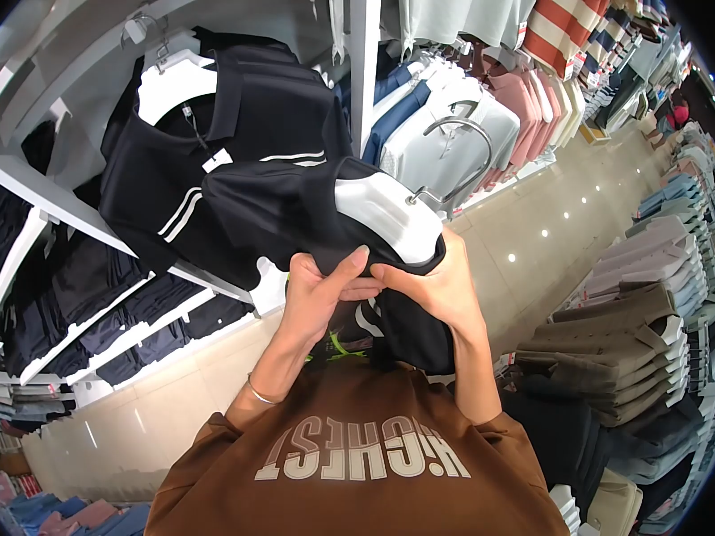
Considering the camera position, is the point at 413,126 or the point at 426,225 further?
the point at 413,126

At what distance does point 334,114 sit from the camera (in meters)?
0.395

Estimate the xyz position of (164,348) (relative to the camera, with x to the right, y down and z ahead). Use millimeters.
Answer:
(-1020, 426, 1142)

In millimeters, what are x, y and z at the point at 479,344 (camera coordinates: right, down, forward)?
(131, 80, 262)

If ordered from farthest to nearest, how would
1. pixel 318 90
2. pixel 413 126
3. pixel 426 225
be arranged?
pixel 413 126 → pixel 318 90 → pixel 426 225

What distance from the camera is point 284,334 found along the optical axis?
26.3cm

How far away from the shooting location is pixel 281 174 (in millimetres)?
268

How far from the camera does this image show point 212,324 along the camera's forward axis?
4.075 feet

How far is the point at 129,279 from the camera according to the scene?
1.672 feet

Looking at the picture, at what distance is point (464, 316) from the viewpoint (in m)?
0.253

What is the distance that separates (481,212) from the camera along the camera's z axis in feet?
5.341

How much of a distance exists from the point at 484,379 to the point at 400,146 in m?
0.495

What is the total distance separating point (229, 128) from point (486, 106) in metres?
0.598

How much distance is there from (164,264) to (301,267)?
17.61 inches

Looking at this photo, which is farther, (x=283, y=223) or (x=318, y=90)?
(x=318, y=90)

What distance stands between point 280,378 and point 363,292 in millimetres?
137

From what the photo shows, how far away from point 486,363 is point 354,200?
9.05 inches

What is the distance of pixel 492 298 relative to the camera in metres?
1.520

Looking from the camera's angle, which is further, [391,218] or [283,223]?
[283,223]

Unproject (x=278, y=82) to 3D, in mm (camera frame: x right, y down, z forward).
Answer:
(-107, -269, 317)

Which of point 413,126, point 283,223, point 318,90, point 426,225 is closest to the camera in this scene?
point 426,225

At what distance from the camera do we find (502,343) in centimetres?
142.1

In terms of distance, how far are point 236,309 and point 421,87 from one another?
1.212 meters
